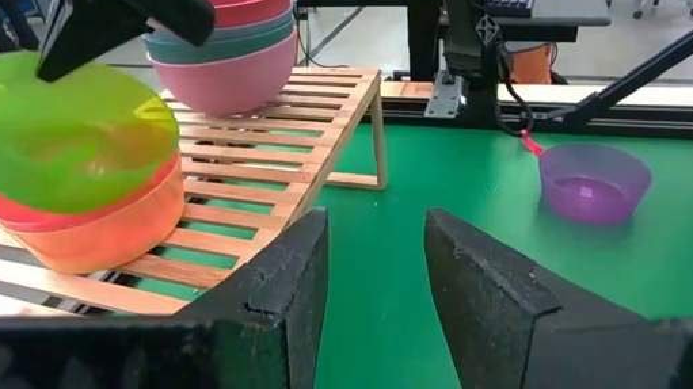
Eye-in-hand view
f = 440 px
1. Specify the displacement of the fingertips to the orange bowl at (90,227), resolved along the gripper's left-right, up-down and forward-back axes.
15.2 cm to the left; 7.1 cm down; 12.2 cm forward.
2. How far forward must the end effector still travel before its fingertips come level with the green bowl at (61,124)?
16.0 cm.
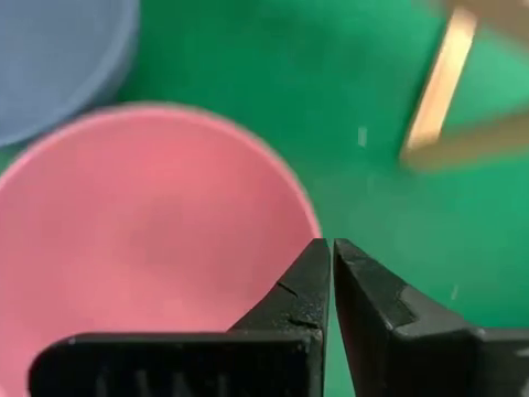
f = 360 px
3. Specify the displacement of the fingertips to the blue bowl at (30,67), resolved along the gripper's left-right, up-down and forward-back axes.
18.1 cm to the left; 5.4 cm up; 14.0 cm forward.
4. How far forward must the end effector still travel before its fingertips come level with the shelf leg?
17.1 cm.
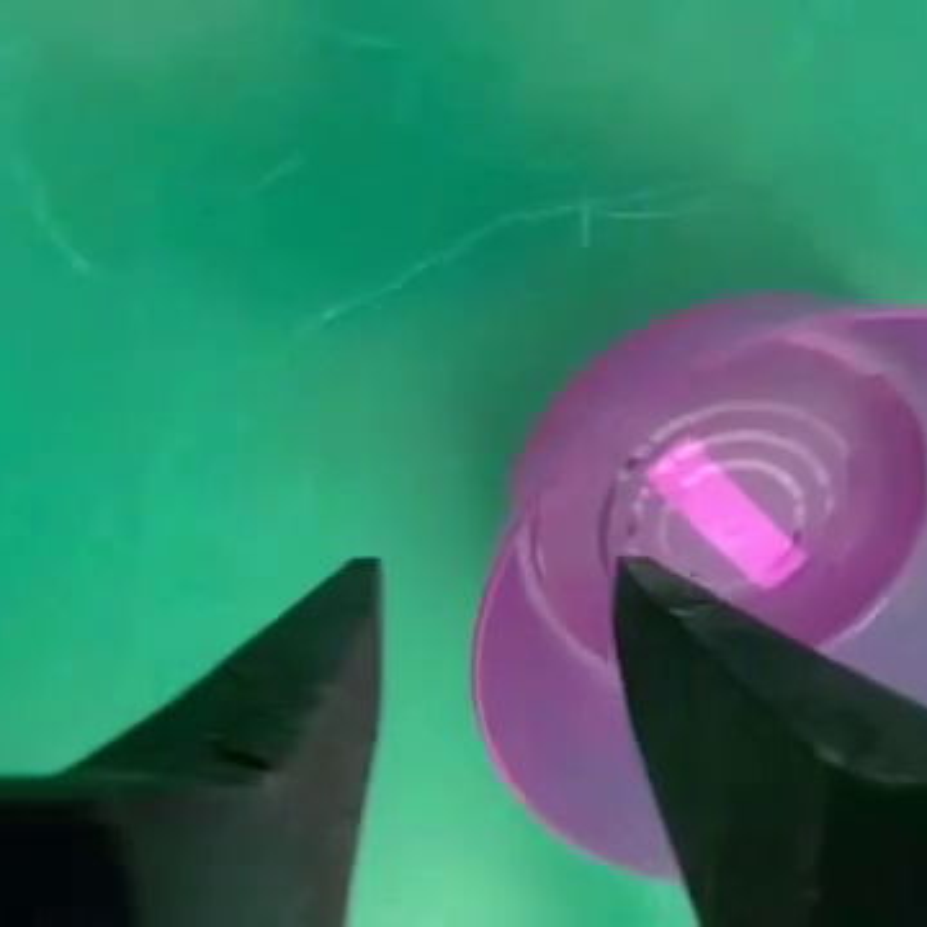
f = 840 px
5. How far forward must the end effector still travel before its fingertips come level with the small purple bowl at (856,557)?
6.5 cm.
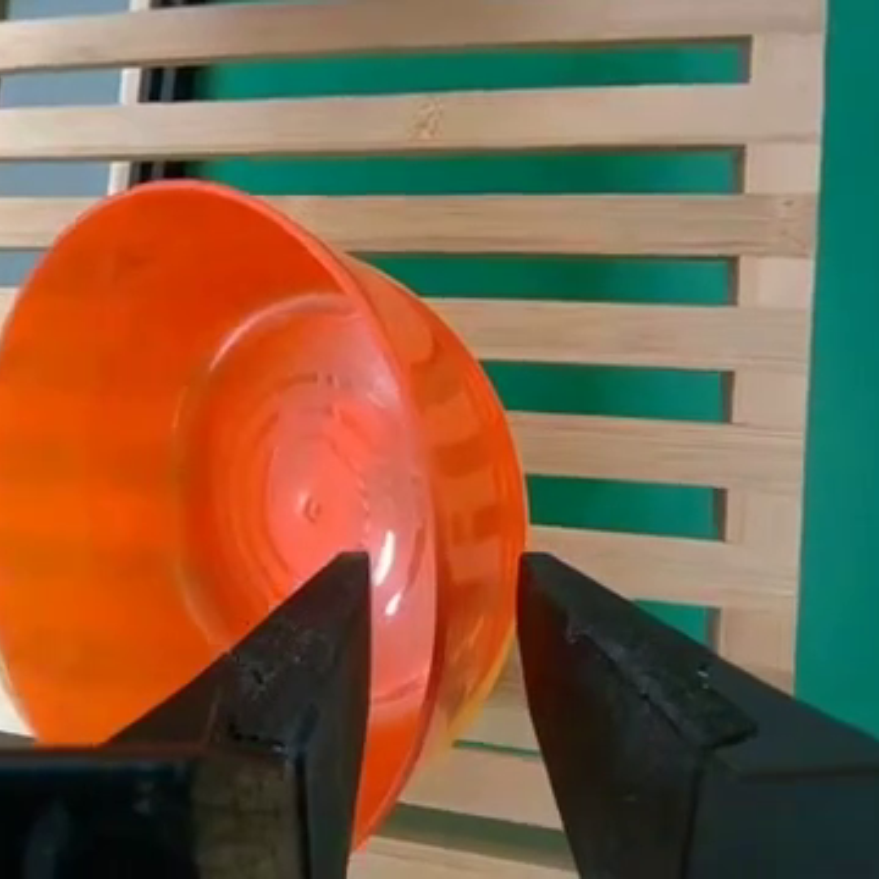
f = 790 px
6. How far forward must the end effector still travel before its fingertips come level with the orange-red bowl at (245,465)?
6.8 cm.
